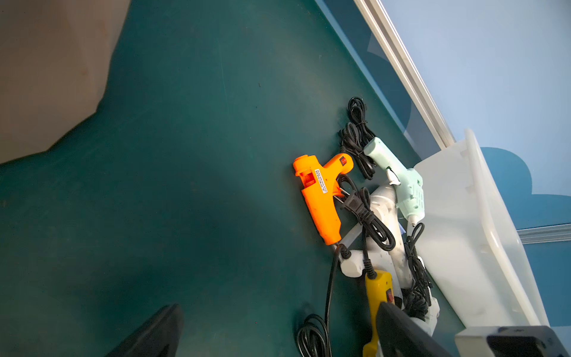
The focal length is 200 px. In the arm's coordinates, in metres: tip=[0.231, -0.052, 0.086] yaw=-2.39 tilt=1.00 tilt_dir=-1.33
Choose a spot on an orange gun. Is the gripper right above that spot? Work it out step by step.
Orange gun: at (318, 176)
Where the gripper would land: (223, 289)
Error right in the picture ≈ 0.087 m
Error up in the picture ≈ 0.101 m
Picture right, in the arm's axes = (cos(yaw), sin(yaw)) = (cos(-2.39), sin(-2.39)) = (-0.731, -0.683)
Picture up, in the arm's axes = (-sin(yaw), cos(yaw)) = (0.683, -0.731)
Move = error right × picture right + error up × picture up = 0.087 × (-0.731, -0.683) + 0.101 × (0.683, -0.731) = (0.005, -0.133) m
Goal = tip + move = (0.231, -0.052) + (0.005, -0.133) = (0.236, -0.185) m
Distance to move = √(0.005² + (-0.133)²) = 0.133 m
Lined up (within 0.02 m)? 0.133 ≥ 0.02, so no
